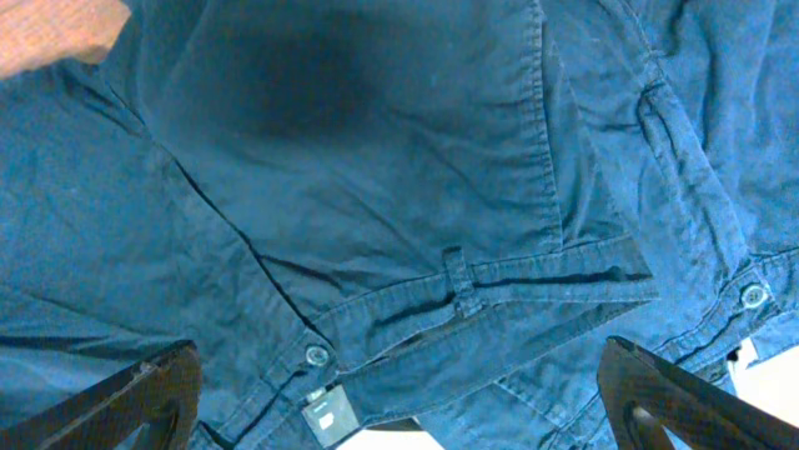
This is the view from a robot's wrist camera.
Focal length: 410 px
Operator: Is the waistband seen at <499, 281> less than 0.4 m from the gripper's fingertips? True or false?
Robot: True
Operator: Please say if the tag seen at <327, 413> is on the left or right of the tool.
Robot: Left
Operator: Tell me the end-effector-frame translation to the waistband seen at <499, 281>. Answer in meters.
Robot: Right by 0.064 m / down by 0.067 m / forward by 0.144 m
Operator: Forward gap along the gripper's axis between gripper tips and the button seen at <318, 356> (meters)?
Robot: 0.129 m
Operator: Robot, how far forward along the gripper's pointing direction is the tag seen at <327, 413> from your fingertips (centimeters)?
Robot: 11.9 cm
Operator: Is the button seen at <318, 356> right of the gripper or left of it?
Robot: Left
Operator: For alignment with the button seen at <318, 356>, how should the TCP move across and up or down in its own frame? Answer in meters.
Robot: Left by 0.050 m / down by 0.115 m
